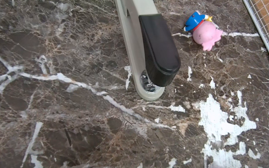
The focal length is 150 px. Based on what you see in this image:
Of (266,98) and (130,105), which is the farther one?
(266,98)

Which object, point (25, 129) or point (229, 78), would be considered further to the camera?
point (229, 78)

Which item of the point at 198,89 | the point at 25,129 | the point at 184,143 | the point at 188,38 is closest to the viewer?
the point at 25,129

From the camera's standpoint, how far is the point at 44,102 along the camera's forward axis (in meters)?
0.161

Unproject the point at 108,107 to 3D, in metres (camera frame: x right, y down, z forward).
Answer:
(-0.029, 0.025, 0.173)

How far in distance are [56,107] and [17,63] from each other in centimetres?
6.0

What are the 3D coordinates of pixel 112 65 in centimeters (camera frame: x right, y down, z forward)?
(-2.6, -2.0, 18.9)

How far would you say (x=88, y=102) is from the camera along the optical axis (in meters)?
0.170

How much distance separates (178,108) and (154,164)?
7.0cm

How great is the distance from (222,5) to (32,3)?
27.7cm

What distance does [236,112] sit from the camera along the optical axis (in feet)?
0.684

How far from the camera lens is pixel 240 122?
0.205 metres

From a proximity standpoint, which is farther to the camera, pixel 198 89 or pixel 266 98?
pixel 266 98

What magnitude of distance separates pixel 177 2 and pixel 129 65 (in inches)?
5.04

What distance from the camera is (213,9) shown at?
25.8 cm

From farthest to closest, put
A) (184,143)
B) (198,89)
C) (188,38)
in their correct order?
(188,38)
(198,89)
(184,143)

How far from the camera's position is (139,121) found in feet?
0.577

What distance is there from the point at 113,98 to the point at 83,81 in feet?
0.124

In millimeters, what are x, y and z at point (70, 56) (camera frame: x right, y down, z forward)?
(-72, -29, 182)

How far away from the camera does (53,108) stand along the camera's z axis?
0.529 ft

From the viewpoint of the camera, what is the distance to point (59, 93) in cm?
16.7

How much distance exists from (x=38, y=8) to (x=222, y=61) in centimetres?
25.1

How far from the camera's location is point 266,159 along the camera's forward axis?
197 mm
